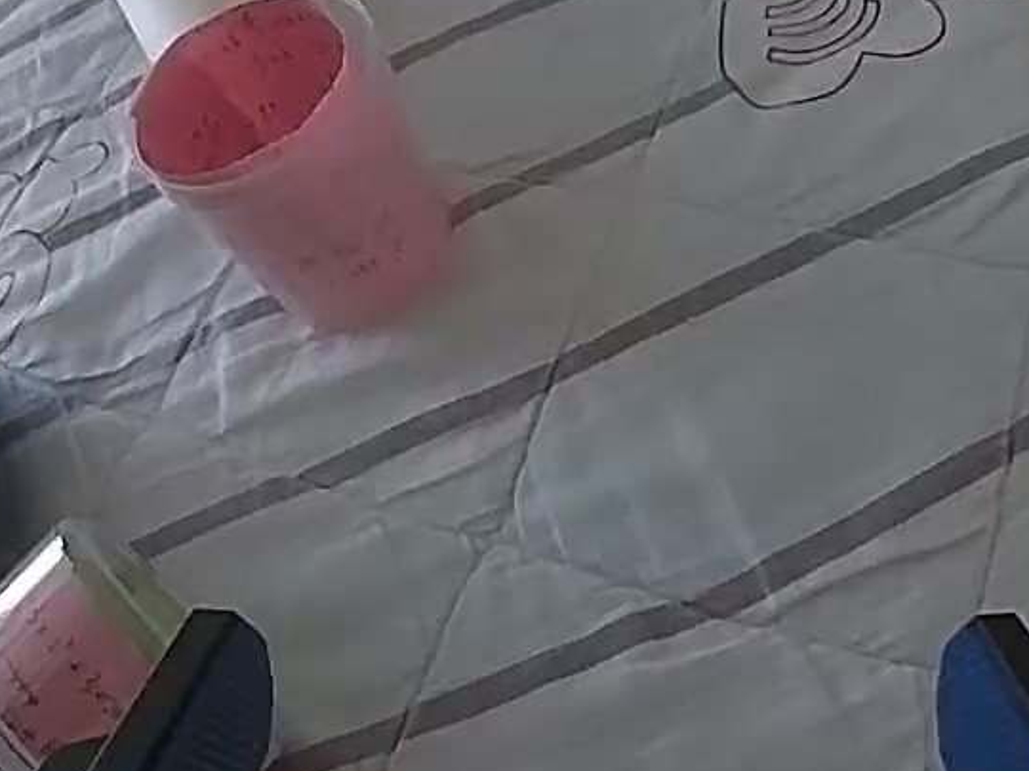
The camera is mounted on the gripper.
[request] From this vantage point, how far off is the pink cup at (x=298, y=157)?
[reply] 25.4 cm
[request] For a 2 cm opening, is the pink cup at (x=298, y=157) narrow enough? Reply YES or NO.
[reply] NO
